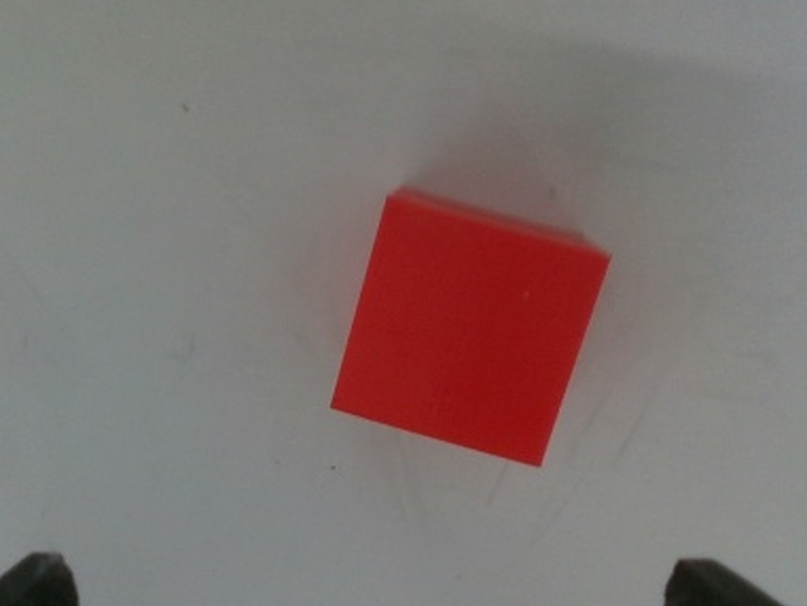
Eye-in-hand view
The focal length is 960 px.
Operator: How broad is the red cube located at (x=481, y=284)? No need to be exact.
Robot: 0.05 m.
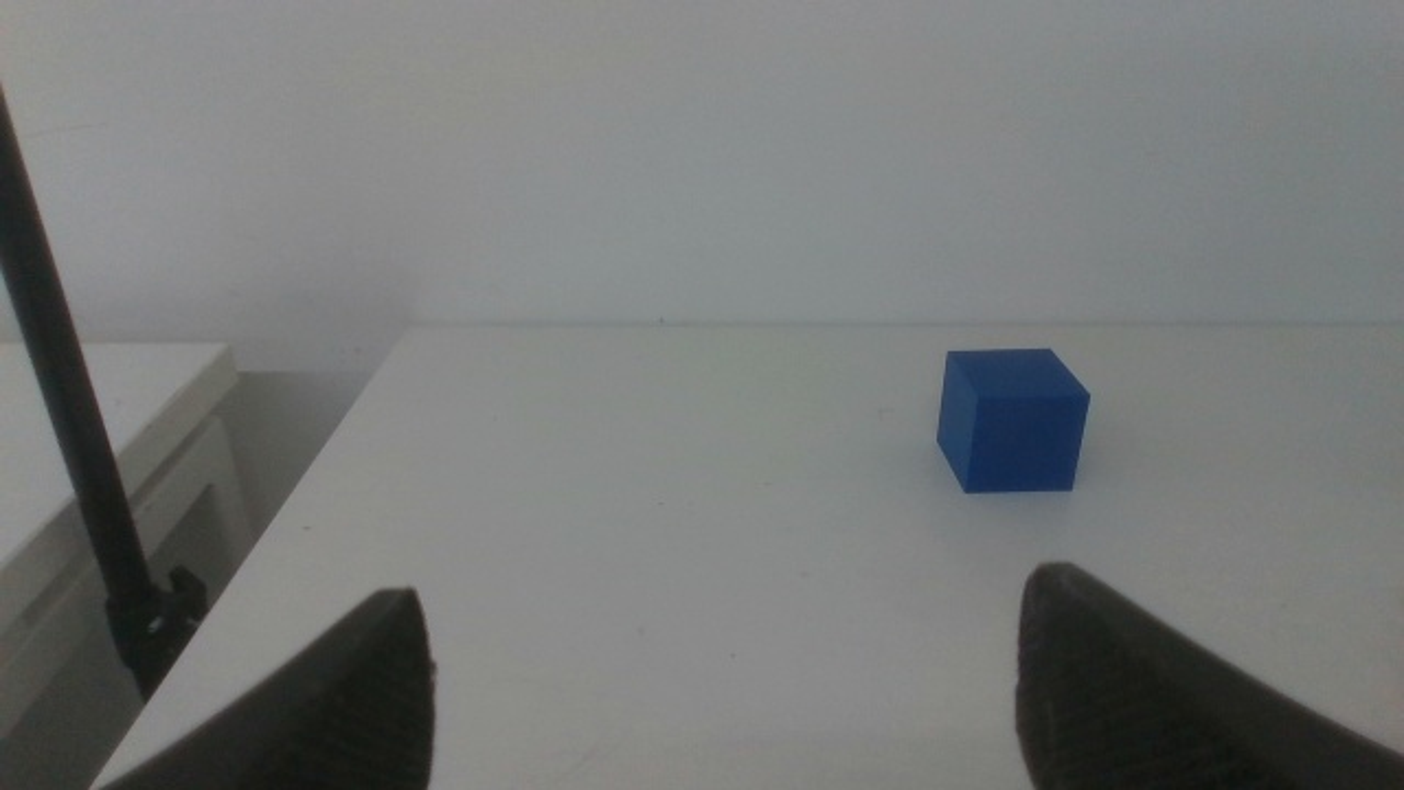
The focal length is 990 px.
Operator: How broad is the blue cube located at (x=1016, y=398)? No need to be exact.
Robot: 0.07 m.
